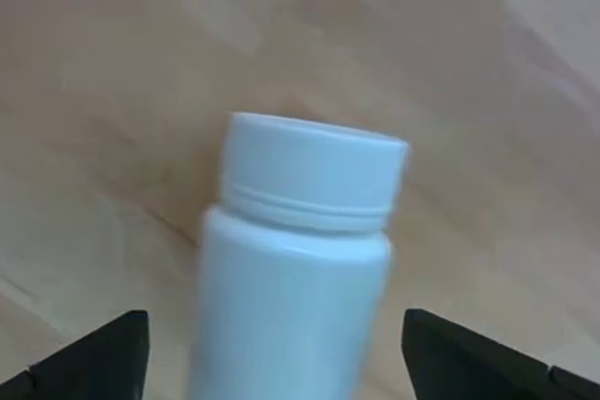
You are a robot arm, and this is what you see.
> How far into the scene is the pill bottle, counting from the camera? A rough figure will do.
9 centimetres
